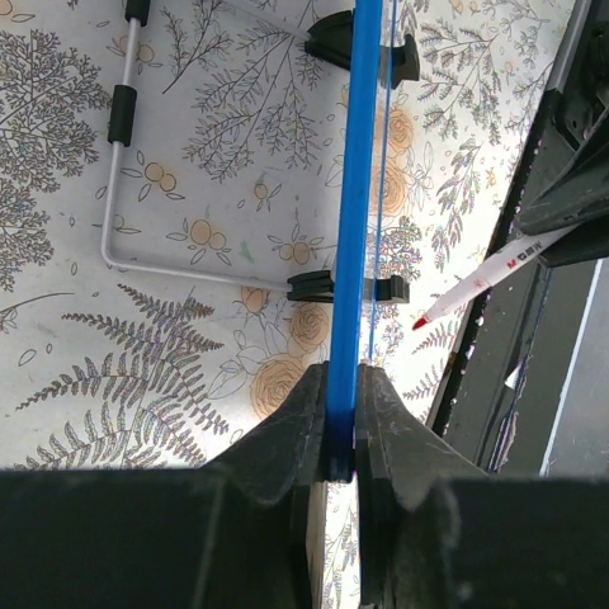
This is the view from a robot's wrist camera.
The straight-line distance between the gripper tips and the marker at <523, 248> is 9.8 centimeters.
